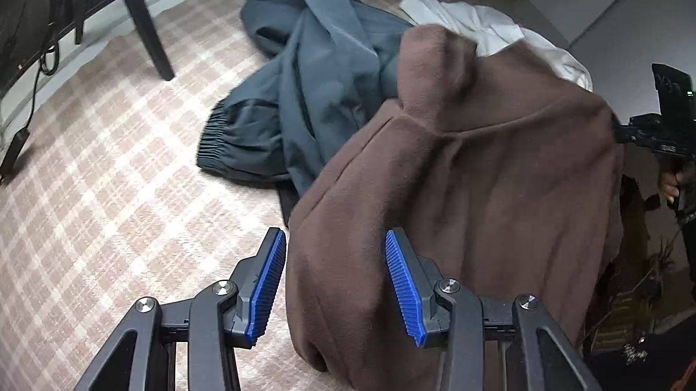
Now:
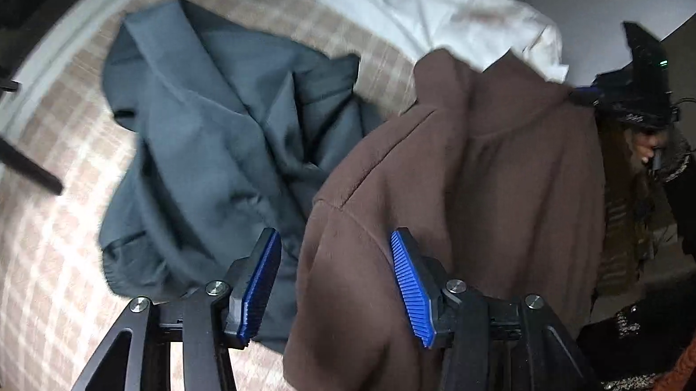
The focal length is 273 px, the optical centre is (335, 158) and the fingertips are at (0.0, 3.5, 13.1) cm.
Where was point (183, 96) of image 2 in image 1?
[328, 27]
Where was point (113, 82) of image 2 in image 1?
[256, 12]
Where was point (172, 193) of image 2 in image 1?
[302, 86]
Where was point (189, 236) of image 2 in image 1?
[307, 120]
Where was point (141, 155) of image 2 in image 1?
[292, 53]
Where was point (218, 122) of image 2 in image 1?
[348, 50]
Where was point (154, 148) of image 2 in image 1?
[304, 52]
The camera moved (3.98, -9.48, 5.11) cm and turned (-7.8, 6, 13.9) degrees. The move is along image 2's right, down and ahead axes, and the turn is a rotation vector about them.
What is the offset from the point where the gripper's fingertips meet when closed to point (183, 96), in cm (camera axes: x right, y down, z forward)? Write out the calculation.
Match in image 1: (328, 27)
Lens distortion: too large to triangulate
Estimated depth ≈ 13.6 cm
Right of the camera ≈ -8.7 cm
Down from the camera ≈ -3.5 cm
From the fingertips = (right, down, depth) − fingertips = (-8.7, -3.5, 13.6) − (0.0, 3.5, 13.1) = (-8.7, -7.0, 0.5) cm
Between the fingers? no
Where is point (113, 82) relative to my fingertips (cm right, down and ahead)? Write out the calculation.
Match in image 1: (256, 12)
Lens distortion: significant, but it mostly cancels in the depth
With the camera's turn undone = (256, 12) rotated by (7.8, -6, -13.9) degrees = (173, -17)
Shift in y = -17 − 82 = -99 px
Pixels from centre = -17 − 158 = -175 px
Depth = (focal length × move down − pixels from centre × move ahead) ÷ shift = (273 × (-9.48) − (-175) × 5.11) ÷ (-99) = (-2588.04 − (-894.25)) ÷ (-99) = -1693.79 ÷ (-99) = 17.1 cm
Right of the camera ≈ -19.2 cm
Down from the camera ≈ -6.6 cm
From the fingertips = (right, down, depth) − fingertips = (-19.2, -6.6, 17.1) − (0.0, 3.5, 13.1) = (-19.2, -10.1, 4.0) cm
Between the fingers? no
